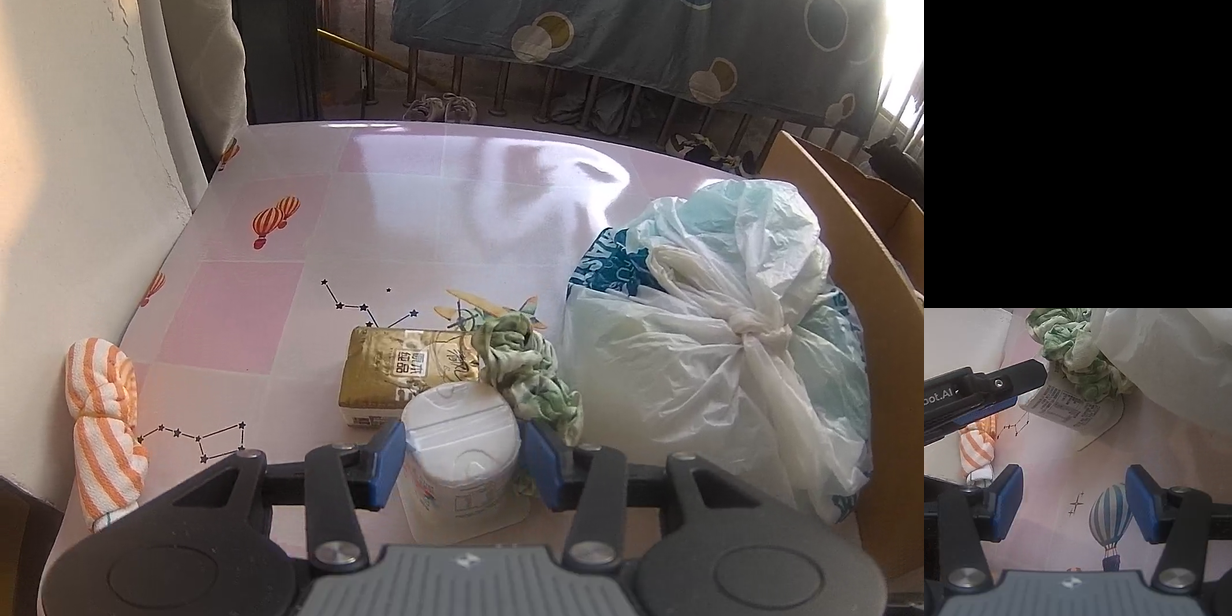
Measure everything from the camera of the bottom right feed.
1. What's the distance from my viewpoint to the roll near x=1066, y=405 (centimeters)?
25cm, roughly.
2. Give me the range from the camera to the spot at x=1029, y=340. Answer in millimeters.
That's 440mm.
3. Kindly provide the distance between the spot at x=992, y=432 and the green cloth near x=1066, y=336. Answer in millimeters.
245mm
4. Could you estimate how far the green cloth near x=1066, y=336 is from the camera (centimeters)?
Its depth is about 23cm.
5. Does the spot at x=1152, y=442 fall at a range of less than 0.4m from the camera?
Yes.
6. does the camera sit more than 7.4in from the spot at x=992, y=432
Yes.
